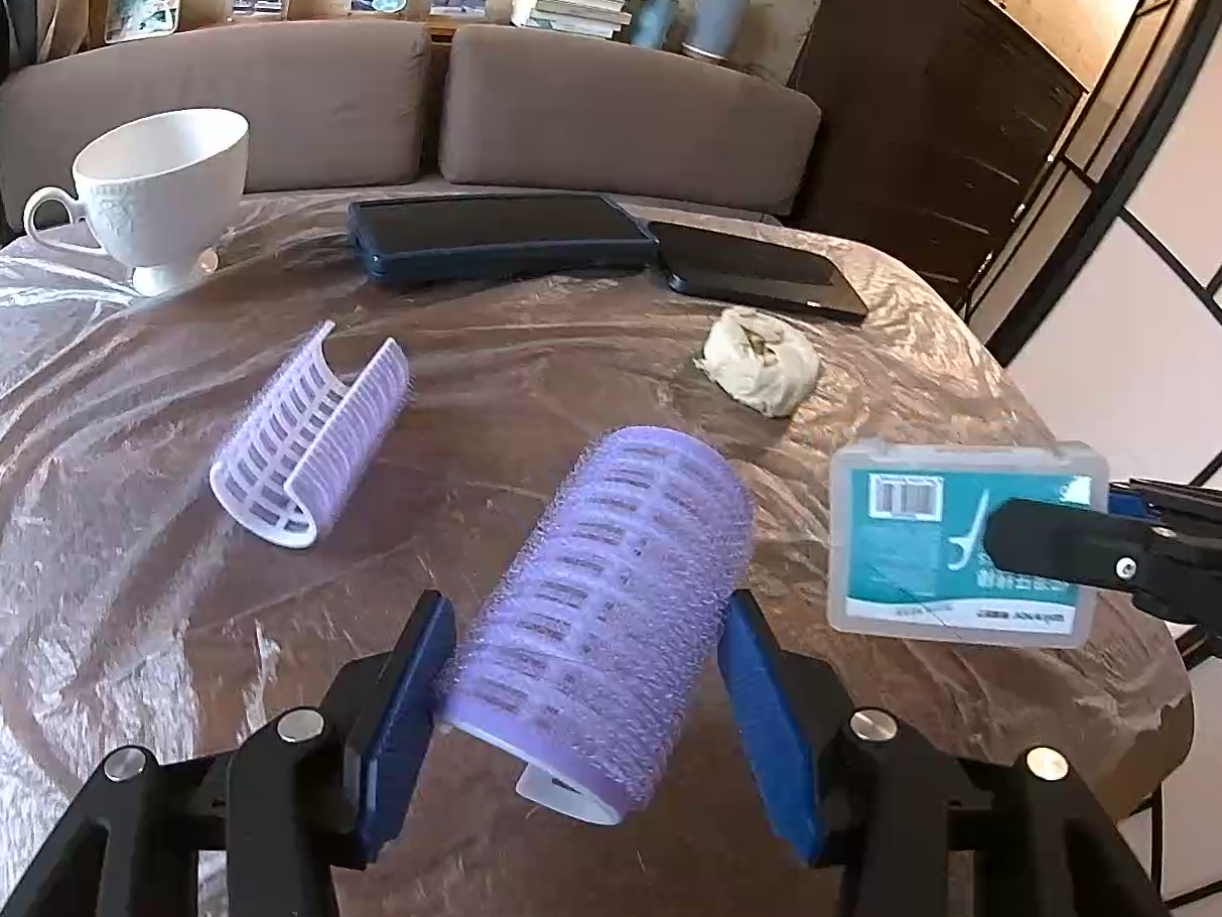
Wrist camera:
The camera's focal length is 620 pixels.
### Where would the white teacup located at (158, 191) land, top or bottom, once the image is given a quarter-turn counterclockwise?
bottom

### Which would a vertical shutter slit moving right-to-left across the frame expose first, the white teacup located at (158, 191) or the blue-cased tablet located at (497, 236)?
the blue-cased tablet

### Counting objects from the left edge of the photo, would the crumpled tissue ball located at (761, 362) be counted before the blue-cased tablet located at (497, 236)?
no

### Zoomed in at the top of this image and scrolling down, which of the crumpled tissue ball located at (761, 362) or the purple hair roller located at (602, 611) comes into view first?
the crumpled tissue ball

